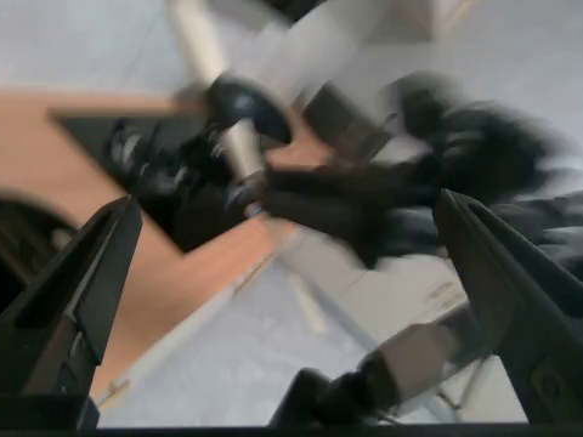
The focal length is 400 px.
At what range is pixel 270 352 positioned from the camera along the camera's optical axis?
1892 mm

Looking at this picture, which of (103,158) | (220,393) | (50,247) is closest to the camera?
(50,247)

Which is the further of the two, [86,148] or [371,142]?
[371,142]

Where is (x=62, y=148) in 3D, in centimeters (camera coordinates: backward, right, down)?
(-70.0, -42.6, -13.0)

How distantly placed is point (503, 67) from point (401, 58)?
0.411 meters

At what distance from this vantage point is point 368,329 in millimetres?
2179

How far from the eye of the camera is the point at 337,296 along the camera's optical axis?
2222 millimetres

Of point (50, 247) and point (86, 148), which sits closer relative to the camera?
point (50, 247)

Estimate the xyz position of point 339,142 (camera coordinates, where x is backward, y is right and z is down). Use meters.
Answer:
(-1.711, 0.198, -0.323)

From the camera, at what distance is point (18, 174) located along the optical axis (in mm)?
585

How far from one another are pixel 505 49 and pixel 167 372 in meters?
1.863

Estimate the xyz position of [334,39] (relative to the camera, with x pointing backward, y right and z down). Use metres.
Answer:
(-1.626, 0.170, -0.727)

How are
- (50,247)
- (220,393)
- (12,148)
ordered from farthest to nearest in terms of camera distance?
(220,393), (12,148), (50,247)

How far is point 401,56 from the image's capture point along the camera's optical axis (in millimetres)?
1805

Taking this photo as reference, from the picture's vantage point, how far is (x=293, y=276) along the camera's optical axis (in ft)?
7.618

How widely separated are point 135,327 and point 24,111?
480 millimetres

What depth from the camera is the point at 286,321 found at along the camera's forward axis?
6.825 feet

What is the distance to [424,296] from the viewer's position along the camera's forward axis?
6.673 feet

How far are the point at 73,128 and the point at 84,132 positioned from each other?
22 mm

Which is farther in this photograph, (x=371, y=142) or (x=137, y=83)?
(x=371, y=142)

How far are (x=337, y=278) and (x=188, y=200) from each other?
4.796 feet

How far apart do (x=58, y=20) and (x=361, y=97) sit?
1402 millimetres

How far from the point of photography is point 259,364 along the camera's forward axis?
182.1cm
